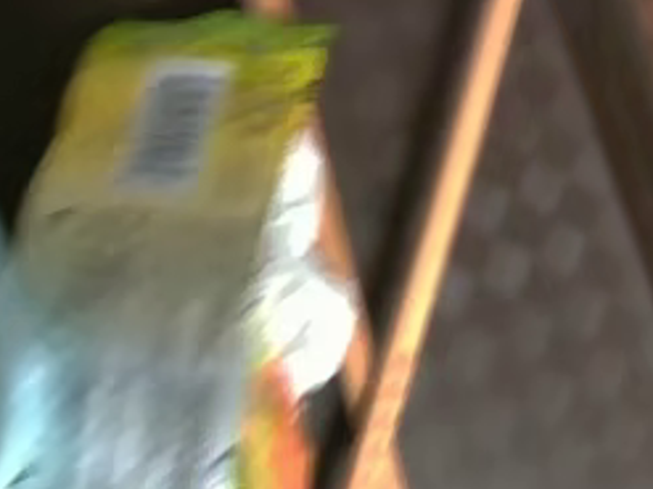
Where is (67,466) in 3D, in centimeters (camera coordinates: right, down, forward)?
(-4.8, 4.1, 16.0)

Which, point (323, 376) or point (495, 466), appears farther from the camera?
point (495, 466)

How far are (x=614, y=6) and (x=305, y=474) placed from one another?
5.90 inches

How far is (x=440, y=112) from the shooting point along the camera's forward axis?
0.23m

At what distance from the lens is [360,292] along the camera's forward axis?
0.21 m

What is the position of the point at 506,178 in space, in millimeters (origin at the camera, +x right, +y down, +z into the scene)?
(48, -18, 228)

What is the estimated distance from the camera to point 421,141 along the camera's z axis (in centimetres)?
22.4

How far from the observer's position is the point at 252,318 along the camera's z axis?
15.9 cm

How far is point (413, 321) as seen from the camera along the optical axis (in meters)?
0.20

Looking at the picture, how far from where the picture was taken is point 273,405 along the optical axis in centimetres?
17.2

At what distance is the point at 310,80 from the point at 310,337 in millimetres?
54

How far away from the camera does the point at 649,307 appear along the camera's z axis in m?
0.23

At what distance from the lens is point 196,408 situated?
15.4cm

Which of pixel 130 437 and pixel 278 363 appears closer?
pixel 130 437

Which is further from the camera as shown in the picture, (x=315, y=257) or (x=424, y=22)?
(x=424, y=22)

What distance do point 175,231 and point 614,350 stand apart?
0.13m

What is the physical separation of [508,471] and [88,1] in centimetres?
15.7

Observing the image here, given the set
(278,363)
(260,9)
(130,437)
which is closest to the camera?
(130,437)

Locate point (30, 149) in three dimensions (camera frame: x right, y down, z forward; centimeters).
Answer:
(-6.8, -2.2, 20.3)

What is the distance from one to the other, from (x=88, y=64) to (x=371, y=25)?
7.3cm

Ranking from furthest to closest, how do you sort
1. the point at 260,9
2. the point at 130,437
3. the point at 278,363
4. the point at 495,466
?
the point at 495,466
the point at 260,9
the point at 278,363
the point at 130,437

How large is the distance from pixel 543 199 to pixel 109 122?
0.12 meters

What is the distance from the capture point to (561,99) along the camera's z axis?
234 millimetres
